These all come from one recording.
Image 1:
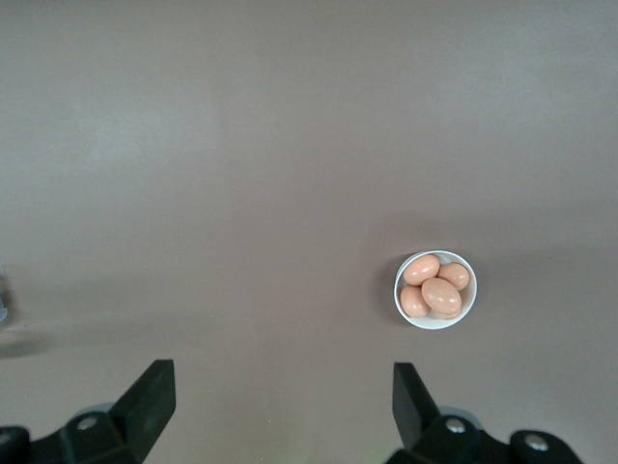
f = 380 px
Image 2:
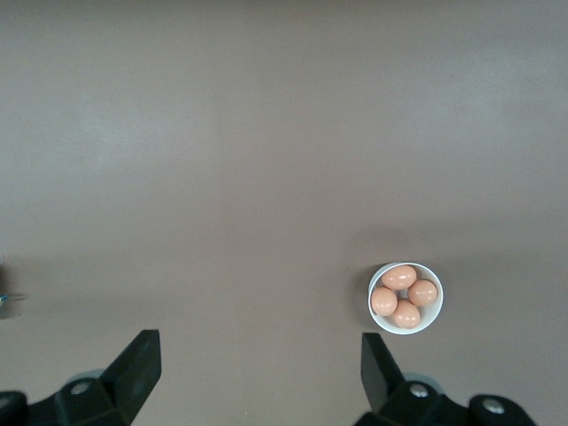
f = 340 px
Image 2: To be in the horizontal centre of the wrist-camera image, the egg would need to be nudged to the left.
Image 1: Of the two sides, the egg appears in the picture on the right.
